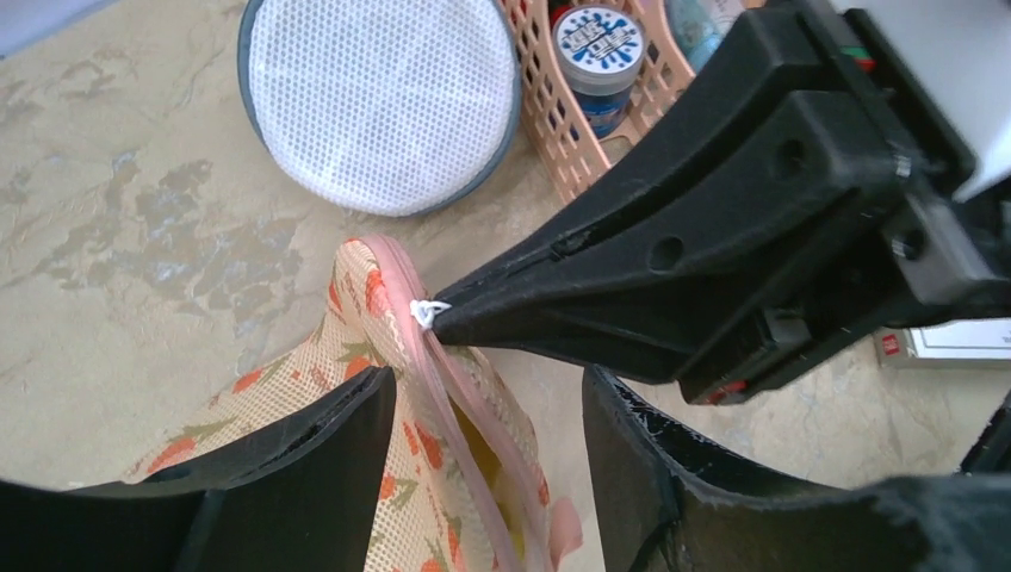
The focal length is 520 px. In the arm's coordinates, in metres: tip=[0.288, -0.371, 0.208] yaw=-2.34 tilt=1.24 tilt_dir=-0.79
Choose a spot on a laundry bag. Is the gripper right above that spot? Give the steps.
Laundry bag: pixel (451, 440)
Where the gripper would land: (486, 382)
Gap right in the picture ≈ -0.010 m
Gap up in the picture ≈ -0.017 m
Picture right, in the arm's axes = (cos(yaw), sin(yaw)) = (cos(-2.34), sin(-2.34)) = (-0.696, -0.718)
Picture up, in the arm's axes = (-sin(yaw), cos(yaw)) = (0.718, -0.696)
Move = gap right × picture right + gap up × picture up = -0.010 × (-0.696, -0.718) + (-0.017) × (0.718, -0.696) = (-0.005, 0.019) m
New position = tip + move = (0.288, -0.371) + (-0.005, 0.019) = (0.283, -0.352) m
Distance to move = √((-0.005)² + 0.019²) = 0.01965 m
Lined up (within 0.02 m)? 0.01965 < 0.02, so yes
